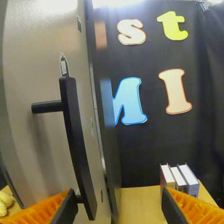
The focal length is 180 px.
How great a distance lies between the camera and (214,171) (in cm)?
103.2

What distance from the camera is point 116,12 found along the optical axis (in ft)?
3.777

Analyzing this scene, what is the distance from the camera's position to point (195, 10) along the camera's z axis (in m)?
1.099

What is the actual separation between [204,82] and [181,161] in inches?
24.24

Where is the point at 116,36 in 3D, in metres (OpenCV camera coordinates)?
(0.027, -0.588, 1.143)

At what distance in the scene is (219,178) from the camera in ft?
3.289

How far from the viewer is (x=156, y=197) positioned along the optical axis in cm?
69.2

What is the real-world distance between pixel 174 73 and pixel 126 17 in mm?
579

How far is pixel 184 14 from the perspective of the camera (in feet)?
3.631

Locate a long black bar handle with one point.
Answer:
(75,146)

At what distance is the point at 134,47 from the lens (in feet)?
3.724

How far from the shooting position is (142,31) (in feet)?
3.713

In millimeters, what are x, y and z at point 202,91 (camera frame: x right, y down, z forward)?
(589, -159, 1077)

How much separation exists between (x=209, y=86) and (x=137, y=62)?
0.515 metres

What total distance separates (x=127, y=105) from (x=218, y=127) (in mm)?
608

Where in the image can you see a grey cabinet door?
[33, 91]
